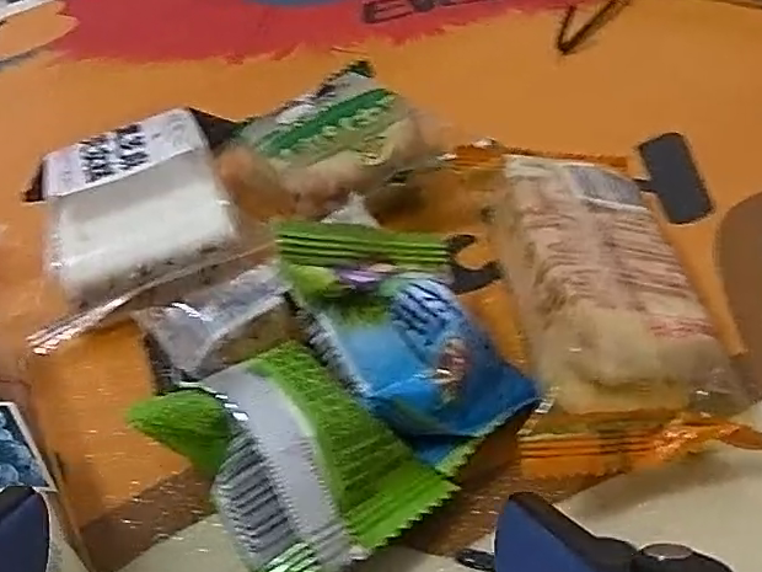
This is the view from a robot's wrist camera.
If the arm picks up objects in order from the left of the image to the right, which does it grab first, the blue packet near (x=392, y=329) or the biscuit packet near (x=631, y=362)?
The blue packet.
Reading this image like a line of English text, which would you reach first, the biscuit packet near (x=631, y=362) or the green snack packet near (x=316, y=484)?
The green snack packet.
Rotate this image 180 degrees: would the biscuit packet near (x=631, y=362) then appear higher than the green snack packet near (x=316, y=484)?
No.
